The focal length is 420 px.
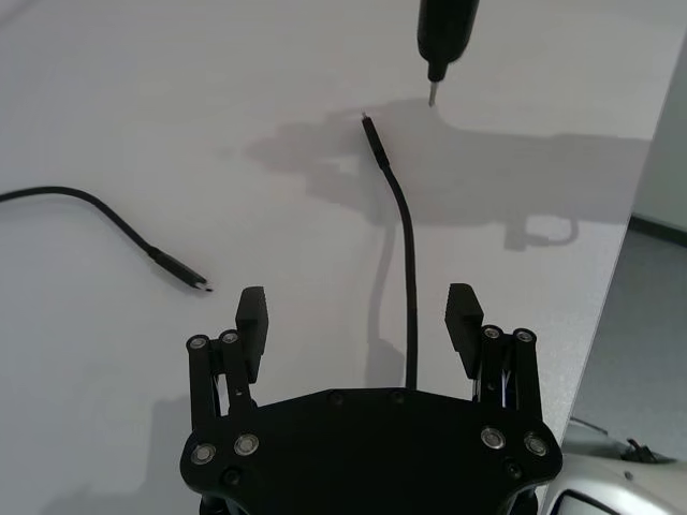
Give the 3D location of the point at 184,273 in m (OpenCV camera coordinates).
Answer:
(-0.083, 0.007, 0.220)

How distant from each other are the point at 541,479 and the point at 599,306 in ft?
0.490

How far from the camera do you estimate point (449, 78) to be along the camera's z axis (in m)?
0.295

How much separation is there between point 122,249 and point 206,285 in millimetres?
57

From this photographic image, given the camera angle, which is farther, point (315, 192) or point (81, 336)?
point (315, 192)

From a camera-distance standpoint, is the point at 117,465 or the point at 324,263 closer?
the point at 117,465

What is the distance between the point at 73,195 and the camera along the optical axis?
0.256 m

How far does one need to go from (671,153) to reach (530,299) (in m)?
1.142

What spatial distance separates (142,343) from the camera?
20.6 cm

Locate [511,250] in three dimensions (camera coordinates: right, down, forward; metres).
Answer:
(0.091, -0.005, 0.228)

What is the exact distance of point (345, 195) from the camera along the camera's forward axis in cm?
25.0

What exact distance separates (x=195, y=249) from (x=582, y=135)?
0.246 m

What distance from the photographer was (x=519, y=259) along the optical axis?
0.225m

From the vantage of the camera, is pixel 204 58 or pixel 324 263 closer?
pixel 324 263

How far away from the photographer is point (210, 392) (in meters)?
0.127

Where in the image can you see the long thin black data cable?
[409, 258]

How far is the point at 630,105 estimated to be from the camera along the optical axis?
0.902 ft

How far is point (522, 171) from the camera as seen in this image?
0.831 feet
